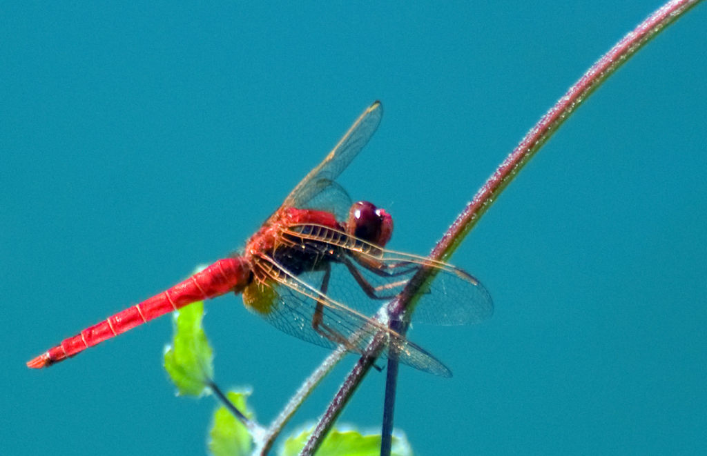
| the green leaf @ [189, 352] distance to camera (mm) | 108 |
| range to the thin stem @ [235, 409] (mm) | 105 |
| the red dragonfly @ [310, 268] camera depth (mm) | 111 |
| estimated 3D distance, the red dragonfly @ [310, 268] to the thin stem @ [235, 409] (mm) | 17 |
